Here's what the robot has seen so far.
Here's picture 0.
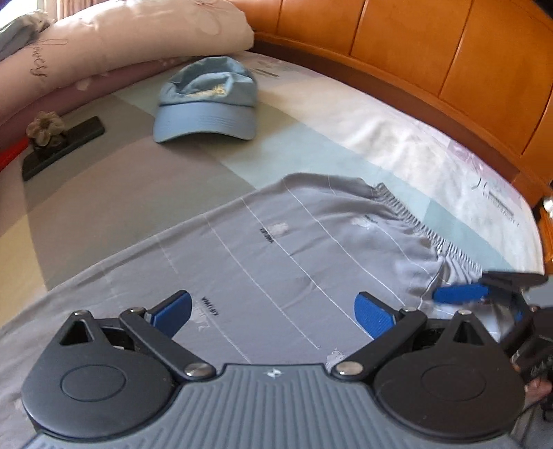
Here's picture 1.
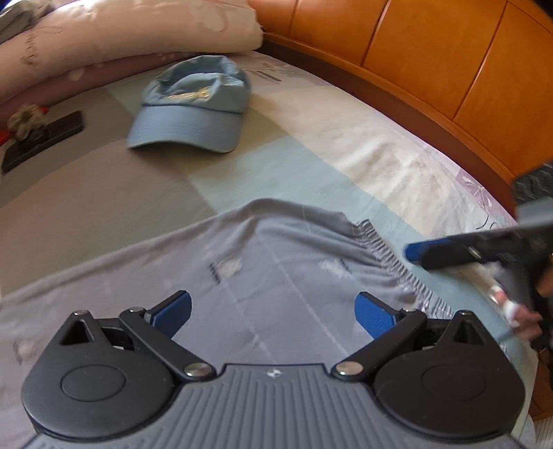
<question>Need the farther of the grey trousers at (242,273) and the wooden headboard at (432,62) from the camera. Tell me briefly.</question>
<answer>The wooden headboard is the more distant one.</answer>
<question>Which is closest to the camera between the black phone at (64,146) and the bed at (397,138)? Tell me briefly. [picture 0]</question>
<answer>The black phone sits closer.</answer>
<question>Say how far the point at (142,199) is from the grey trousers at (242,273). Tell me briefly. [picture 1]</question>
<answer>Best guess: 127 mm.</answer>
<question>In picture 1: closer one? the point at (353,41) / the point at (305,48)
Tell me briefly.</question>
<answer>The point at (353,41).</answer>
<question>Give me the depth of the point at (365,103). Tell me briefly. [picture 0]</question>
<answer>It's 500 mm away.</answer>
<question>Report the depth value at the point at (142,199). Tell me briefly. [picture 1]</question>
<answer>233 mm, roughly.</answer>
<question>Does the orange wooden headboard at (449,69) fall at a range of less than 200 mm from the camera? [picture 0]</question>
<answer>no</answer>
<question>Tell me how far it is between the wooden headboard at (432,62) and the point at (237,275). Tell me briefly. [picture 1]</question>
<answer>It's about 583 mm.</answer>
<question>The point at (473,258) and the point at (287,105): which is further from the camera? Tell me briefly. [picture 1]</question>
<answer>The point at (287,105) is further away.</answer>
